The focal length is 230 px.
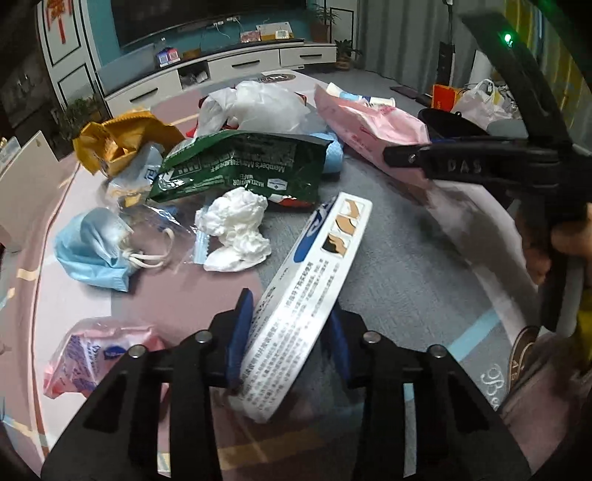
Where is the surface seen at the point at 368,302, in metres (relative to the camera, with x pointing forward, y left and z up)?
(0.135, -0.051, -0.041)

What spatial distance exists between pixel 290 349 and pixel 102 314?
15.9cm

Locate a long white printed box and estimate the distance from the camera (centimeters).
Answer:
(310, 281), 10.5 centimeters

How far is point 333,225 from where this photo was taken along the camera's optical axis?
11.7 cm

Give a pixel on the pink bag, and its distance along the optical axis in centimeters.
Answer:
[370, 122], 17.4 centimeters

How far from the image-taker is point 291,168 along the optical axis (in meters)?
0.159

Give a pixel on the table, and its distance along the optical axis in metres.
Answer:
(387, 266), 0.148 metres

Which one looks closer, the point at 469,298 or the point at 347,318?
the point at 347,318

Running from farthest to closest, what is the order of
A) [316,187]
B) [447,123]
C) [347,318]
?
[447,123] → [316,187] → [347,318]

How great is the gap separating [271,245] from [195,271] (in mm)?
59

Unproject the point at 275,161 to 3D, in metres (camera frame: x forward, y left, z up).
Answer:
(0.157, 0.008, 0.054)

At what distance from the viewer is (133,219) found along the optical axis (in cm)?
16.2

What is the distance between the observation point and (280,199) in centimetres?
16.7

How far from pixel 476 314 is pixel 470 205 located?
121mm

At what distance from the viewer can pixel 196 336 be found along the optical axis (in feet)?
0.248

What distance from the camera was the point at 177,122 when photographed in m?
0.316

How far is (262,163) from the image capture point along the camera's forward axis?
15.7cm

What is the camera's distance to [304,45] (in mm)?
1477

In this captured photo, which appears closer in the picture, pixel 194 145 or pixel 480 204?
pixel 194 145

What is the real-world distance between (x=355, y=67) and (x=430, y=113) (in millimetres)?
2548

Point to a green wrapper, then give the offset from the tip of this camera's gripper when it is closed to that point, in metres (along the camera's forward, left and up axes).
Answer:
(240,166), offset (0.024, 0.034, 0.086)
